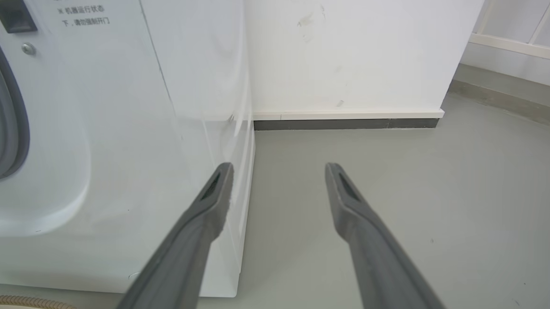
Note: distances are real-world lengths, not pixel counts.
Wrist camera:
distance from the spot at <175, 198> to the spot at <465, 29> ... 0.921 m
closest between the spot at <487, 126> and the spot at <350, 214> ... The spot at <350, 214>
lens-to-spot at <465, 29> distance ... 0.686 m
